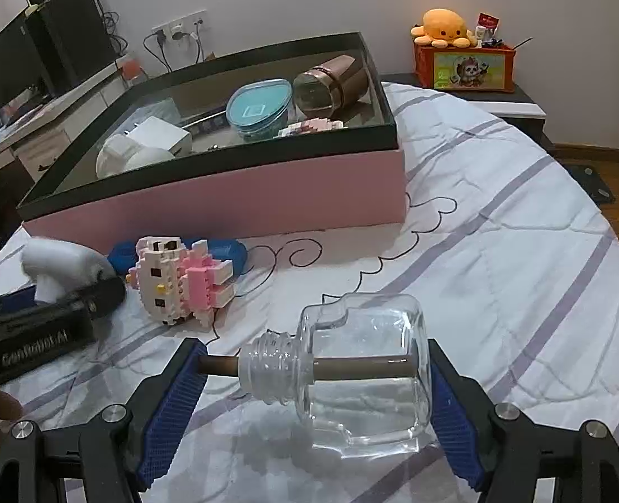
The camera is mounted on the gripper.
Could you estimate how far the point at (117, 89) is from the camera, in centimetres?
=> 107.6 cm
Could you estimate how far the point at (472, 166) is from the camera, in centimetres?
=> 20.7 cm
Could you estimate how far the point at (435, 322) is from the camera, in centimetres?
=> 14.2 cm
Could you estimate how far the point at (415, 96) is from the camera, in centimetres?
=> 28.7 cm
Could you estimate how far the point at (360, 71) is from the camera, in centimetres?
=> 27.2 cm
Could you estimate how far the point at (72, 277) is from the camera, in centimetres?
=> 15.8 cm
